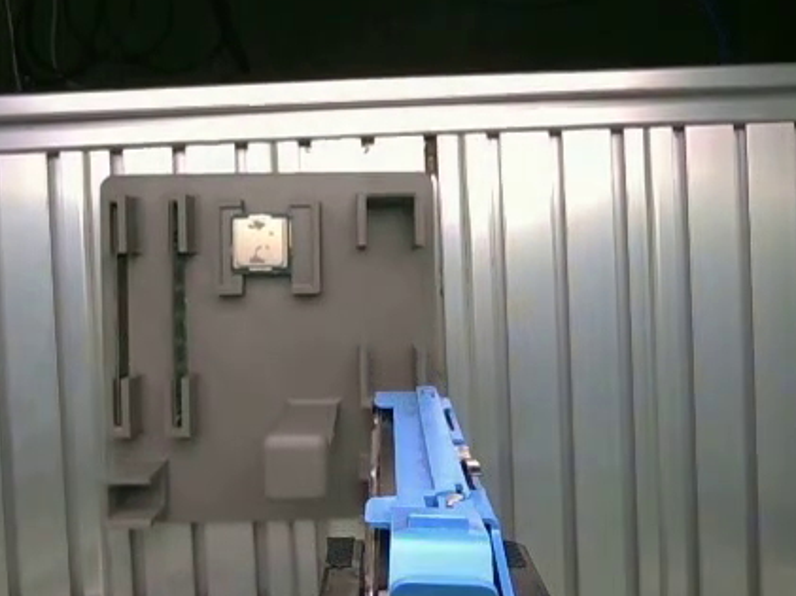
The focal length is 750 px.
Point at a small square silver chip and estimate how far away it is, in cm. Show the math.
Location: (258, 235)
Endpoints: (231, 243), (288, 243)
Apparent span = 288 − 231 = 57 px
True span ≈ 3.4 cm
Distance = focal length × true span ÷ apparent span = 750 × 3.4 ÷ 57 = 44.7 cm
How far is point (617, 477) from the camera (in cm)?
48.1
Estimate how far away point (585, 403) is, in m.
0.480
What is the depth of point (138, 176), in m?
0.463
